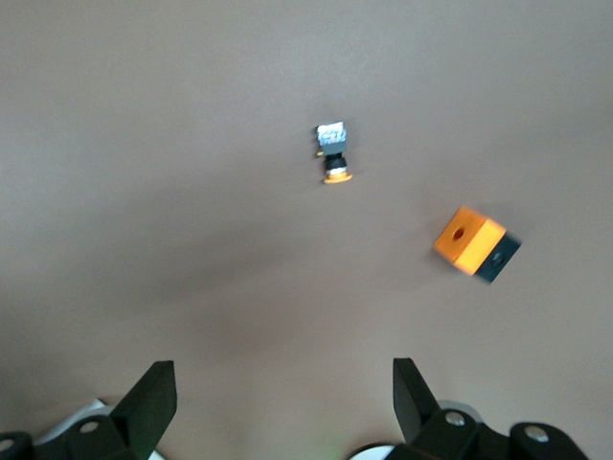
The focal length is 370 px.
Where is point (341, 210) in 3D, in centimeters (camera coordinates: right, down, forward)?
(4.7, -3.0, 53.4)

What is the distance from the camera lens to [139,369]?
585 millimetres

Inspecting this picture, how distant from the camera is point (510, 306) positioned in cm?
60.5

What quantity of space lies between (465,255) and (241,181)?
0.32 meters

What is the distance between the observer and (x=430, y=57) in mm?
482

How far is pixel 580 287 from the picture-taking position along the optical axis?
0.61 meters

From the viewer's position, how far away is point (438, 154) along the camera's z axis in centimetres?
52.1

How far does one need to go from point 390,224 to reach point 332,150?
0.478 feet

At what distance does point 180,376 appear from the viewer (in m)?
0.59

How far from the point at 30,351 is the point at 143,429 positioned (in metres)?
0.59

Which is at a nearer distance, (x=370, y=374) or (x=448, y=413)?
(x=448, y=413)

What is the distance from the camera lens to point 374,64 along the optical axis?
0.48 m

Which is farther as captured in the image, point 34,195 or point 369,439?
point 369,439

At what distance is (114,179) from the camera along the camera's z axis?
49.7 centimetres

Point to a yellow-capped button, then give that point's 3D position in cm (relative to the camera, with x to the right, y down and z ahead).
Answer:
(334, 152), at (3.4, -10.2, 48.1)

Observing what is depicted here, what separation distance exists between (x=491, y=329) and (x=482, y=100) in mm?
368

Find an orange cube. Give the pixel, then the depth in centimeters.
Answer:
(469, 241), 48.9 centimeters

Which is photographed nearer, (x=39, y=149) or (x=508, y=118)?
(x=39, y=149)

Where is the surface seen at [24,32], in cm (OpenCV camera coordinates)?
(-33.8, -23.7, 43.8)
